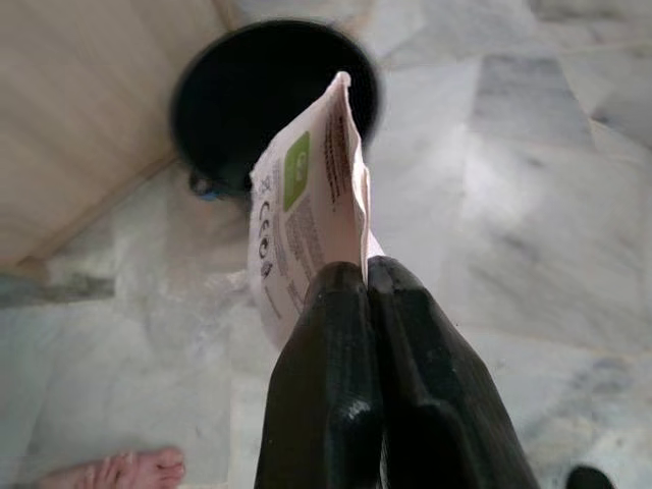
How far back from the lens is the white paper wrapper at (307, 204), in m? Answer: 0.141 m.
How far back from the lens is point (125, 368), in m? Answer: 0.782 m.
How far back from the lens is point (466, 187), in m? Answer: 0.791 m.
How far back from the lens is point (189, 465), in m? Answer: 0.703 m.
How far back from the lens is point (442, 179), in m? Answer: 0.799 m.
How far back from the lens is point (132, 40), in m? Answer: 0.609 m.
